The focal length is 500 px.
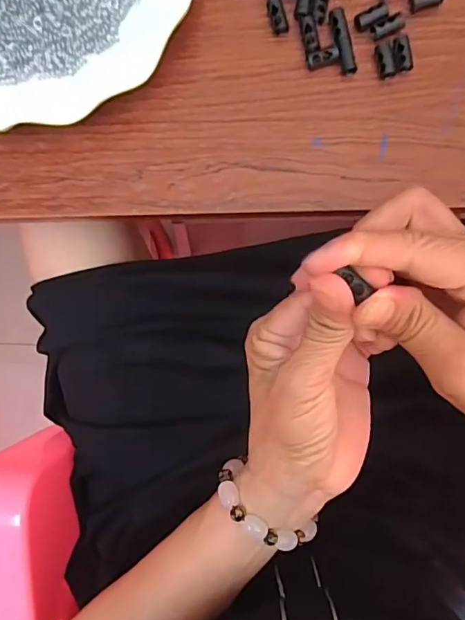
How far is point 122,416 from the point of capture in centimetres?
38.9

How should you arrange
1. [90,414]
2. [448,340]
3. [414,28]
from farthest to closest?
[90,414] → [414,28] → [448,340]

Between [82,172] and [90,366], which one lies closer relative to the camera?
[82,172]

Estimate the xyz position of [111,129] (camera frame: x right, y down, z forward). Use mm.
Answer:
(-73, -108, 309)

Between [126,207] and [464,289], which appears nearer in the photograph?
[464,289]

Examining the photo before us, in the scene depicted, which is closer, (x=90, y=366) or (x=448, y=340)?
(x=448, y=340)

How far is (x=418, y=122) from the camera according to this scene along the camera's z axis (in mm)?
300

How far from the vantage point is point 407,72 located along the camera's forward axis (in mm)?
300

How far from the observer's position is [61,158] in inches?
12.27

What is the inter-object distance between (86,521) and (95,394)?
10.8cm

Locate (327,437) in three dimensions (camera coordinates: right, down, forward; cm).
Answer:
(4.4, 5.9, 22.4)

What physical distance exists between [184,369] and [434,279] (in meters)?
0.249

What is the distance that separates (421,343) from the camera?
0.678 feet

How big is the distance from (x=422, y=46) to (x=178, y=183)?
164mm

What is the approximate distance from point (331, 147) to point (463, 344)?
154 millimetres

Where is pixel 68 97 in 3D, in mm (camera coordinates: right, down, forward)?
(-92, -119, 291)

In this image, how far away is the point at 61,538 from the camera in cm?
37.6

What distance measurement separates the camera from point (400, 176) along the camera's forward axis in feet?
0.979

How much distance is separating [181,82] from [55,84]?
0.238 ft

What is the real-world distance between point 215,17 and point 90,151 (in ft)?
0.361

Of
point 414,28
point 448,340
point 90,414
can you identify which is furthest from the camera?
point 90,414

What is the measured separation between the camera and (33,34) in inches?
11.86

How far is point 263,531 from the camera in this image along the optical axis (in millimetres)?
244
